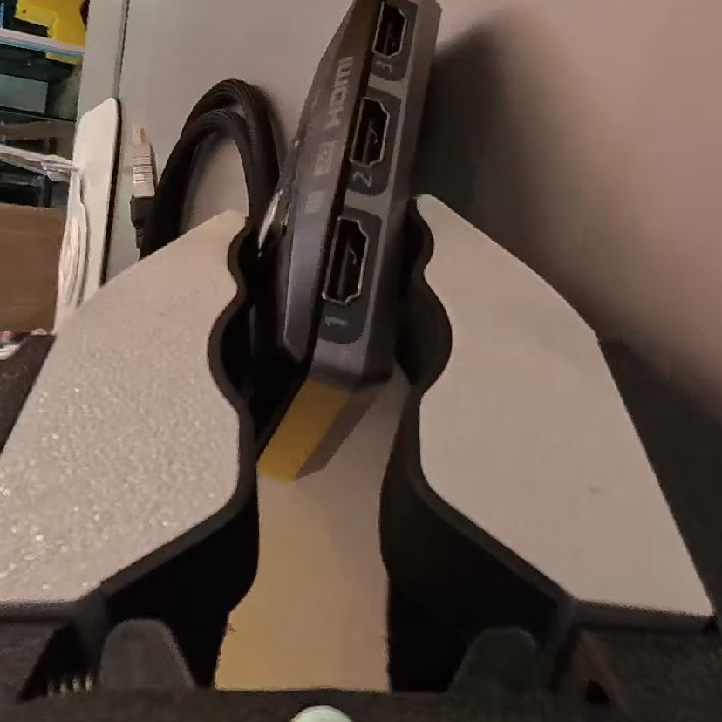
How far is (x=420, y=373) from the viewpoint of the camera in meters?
0.10

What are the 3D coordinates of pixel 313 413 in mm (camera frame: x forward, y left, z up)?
(107, 7, -7)

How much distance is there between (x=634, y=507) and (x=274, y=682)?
0.16m

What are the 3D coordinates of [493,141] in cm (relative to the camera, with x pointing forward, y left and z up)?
(13.2, -2.6, 4.3)

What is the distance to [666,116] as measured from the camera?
3.97 inches

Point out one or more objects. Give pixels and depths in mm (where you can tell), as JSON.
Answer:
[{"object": "coiled black cable", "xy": [218, 148]}, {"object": "dark grey HDMI switch", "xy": [360, 194], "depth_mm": 109}]

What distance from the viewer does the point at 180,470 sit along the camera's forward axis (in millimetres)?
76

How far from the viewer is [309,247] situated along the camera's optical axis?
105 millimetres

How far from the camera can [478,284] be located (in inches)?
4.11

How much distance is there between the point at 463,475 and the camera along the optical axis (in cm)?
7.8

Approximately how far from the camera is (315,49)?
19.7cm

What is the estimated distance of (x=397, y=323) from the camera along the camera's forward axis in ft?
0.36
